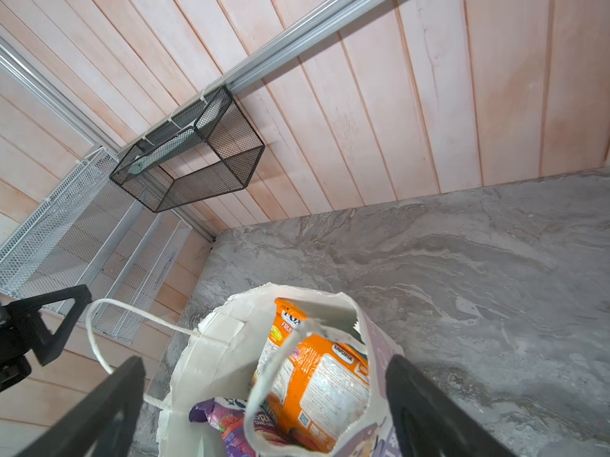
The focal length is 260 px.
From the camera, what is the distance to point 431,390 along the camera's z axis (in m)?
0.08

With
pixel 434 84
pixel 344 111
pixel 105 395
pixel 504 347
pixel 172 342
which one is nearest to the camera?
pixel 105 395

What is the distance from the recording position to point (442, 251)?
491 mm

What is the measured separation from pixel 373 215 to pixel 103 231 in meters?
0.68

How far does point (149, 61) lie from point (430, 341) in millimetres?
694

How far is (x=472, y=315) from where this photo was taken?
1.374 feet

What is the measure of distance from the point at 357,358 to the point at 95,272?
64.6 cm

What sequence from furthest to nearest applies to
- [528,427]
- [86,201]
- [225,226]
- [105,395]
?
[225,226] → [86,201] → [528,427] → [105,395]

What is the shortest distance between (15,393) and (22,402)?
24 millimetres

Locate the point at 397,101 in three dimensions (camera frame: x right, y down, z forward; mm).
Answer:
(147, -196, 446)

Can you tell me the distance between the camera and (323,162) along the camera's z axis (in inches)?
22.80

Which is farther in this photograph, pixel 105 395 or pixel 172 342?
pixel 172 342

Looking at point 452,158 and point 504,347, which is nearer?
point 504,347

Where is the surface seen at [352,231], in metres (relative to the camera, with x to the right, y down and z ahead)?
(0.102, 0.006, 0.613)

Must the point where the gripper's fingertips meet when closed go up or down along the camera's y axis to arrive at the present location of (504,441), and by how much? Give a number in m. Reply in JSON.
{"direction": "down", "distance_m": 0.178}

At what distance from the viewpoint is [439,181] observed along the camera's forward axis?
0.54m

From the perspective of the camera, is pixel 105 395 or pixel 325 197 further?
pixel 325 197

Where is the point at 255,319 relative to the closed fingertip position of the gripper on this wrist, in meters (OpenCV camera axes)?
(-0.056, 0.065, 0.247)

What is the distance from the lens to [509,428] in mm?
339

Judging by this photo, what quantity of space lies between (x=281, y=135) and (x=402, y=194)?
289 millimetres

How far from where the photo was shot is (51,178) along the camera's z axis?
558 millimetres

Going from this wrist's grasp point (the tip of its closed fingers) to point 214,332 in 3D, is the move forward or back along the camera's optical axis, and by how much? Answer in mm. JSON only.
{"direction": "forward", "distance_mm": 241}

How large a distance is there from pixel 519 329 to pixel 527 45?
0.34m

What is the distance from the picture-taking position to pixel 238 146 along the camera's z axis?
548 millimetres

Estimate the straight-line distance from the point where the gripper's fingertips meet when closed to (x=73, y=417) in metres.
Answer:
0.06

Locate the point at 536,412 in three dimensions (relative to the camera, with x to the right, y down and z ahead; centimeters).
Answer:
(25.8, 19.6, 33.9)

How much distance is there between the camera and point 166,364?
0.66 metres
